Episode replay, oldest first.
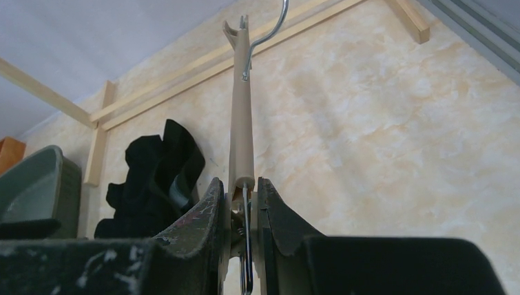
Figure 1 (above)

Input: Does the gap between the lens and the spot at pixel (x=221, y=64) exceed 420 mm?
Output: yep
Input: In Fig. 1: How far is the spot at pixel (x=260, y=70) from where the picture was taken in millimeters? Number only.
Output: 508
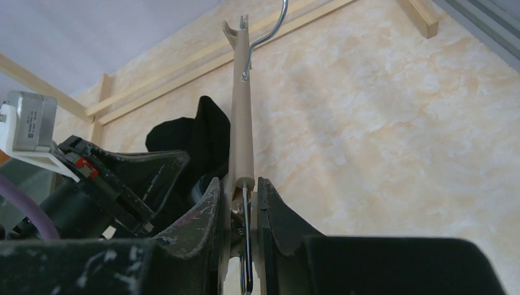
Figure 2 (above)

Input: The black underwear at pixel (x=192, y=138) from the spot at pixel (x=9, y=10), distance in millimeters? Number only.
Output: 472
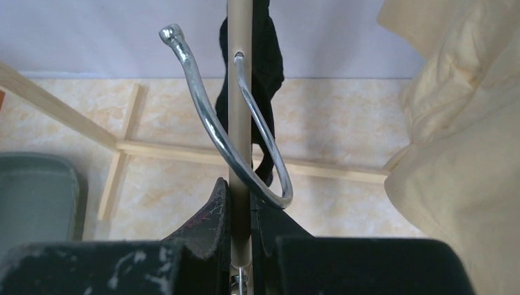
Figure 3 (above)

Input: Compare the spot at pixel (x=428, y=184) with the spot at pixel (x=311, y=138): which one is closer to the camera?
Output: spot at pixel (x=428, y=184)
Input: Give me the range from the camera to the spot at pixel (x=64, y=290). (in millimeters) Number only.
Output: 30
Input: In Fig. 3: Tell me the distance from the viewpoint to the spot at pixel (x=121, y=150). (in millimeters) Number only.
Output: 558
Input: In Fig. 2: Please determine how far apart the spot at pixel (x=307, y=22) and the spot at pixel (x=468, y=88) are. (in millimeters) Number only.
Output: 257
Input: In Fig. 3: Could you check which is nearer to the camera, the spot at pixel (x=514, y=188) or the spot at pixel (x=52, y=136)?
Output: spot at pixel (x=514, y=188)
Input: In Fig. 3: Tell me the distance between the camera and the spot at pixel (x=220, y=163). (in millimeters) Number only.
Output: 561
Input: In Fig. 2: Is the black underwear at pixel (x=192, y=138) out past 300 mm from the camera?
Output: yep
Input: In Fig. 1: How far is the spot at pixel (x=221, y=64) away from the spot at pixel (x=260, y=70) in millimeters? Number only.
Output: 79
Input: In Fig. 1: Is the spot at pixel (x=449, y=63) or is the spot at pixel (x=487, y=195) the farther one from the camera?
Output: spot at pixel (x=449, y=63)
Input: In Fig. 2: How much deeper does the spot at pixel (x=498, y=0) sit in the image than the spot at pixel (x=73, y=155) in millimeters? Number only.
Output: 132
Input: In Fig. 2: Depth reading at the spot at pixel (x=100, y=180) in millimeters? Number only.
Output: 245
